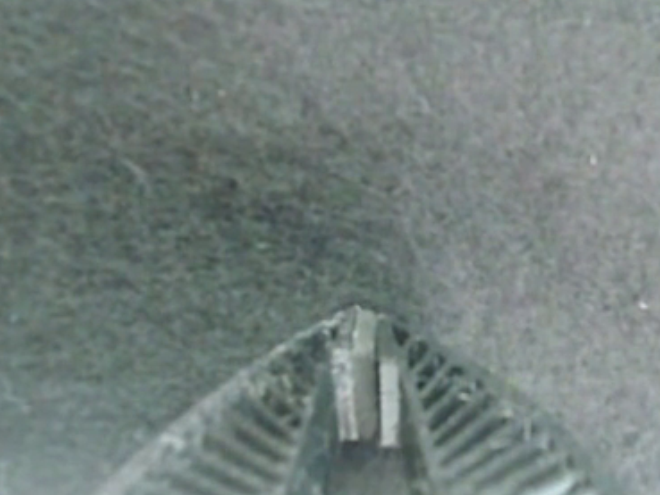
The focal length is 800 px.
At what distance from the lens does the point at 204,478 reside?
0.319 ft

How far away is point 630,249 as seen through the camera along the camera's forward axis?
0.142m

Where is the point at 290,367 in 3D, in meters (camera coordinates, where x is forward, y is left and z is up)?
(0.117, 0.005, -0.017)

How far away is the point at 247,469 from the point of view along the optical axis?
0.323 feet

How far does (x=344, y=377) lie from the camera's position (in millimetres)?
122

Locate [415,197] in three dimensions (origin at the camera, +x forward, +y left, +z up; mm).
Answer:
(139, -15, 9)

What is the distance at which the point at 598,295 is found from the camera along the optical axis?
14.2 cm

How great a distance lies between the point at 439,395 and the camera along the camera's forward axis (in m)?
0.110

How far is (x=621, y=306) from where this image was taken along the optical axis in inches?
5.59

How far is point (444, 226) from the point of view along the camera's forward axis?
139mm

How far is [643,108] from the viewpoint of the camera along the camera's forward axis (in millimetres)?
140

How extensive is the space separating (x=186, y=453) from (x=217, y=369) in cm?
3.9

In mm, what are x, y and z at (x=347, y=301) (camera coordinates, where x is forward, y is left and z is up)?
(139, -3, -9)
